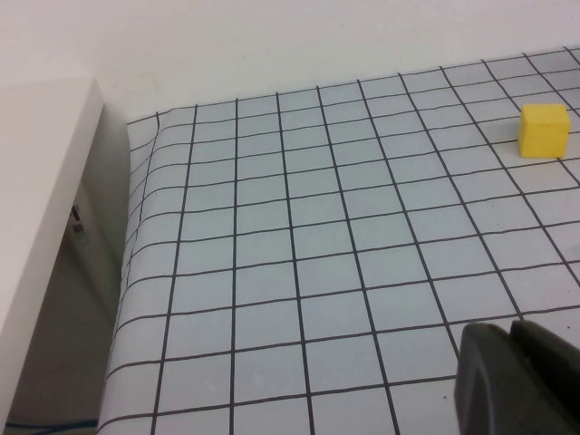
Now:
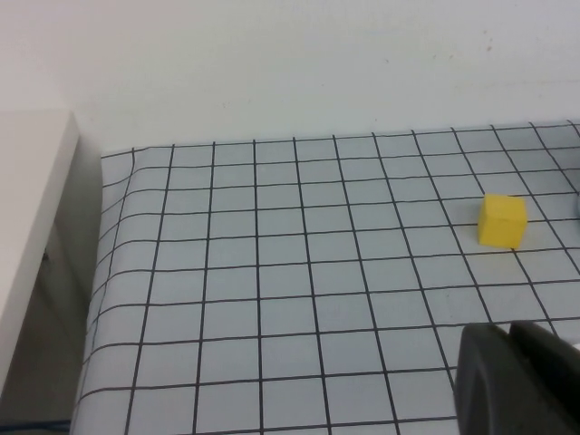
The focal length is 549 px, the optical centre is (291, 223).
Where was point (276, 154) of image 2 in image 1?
[300, 102]
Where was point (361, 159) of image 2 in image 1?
[388, 96]
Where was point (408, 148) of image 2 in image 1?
[437, 82]
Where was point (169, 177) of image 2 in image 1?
[194, 134]
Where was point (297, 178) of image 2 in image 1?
[324, 122]
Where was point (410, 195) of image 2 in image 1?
[444, 122]
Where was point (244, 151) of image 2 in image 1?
[267, 103]
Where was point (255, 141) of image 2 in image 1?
[277, 93]
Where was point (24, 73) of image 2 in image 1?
[44, 43]
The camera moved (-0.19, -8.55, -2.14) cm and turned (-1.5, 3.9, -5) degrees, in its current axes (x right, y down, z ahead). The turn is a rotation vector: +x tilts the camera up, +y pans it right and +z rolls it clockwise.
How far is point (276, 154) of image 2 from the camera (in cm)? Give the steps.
Match in image 1: (300, 102)
Lens distortion: small
With the camera's turn undone = (300, 102) rotated by (1.5, -3.9, 5) degrees = (274, 86)
Disparity in y = 86 - 154 = -68 px
Pixels from centre = 86 - 223 = -137 px
Depth = (focal length × move down - pixels from centre × move ahead) / disparity = (549 × (-8.55) - (-137) × (-2.14)) / (-68) = (-4693.95 - 293.18) / (-68) = -4987.13 / (-68) = 73.3 cm
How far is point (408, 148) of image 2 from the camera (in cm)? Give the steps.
Match in image 1: (437, 82)
Lens distortion: small
With the camera's turn undone = (437, 82) rotated by (1.5, -3.9, 5) degrees = (411, 81)
Disparity in y = 81 - 148 = -67 px
Pixels from centre = 81 - 223 = -142 px
Depth = (focal length × move down - pixels from centre × move ahead) / disparity = (549 × (-8.55) - (-142) × (-2.14)) / (-67) = (-4693.95 - 303.88) / (-67) = -4997.83 / (-67) = 74.6 cm
